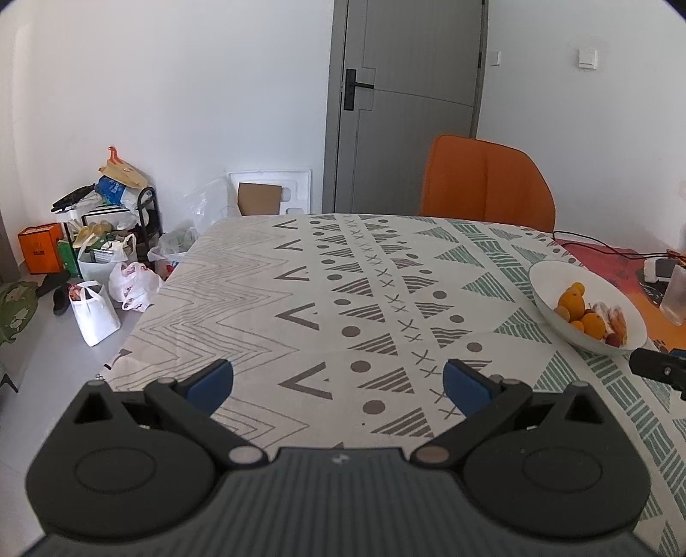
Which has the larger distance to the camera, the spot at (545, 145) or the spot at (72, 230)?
The spot at (72, 230).
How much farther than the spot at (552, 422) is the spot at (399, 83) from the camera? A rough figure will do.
1383 mm.
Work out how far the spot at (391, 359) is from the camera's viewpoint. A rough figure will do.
293 mm.
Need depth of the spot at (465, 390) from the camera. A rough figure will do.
113 mm.
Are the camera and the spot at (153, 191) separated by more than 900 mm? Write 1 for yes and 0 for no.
1
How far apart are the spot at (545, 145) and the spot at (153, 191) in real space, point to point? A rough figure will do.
2033 mm.
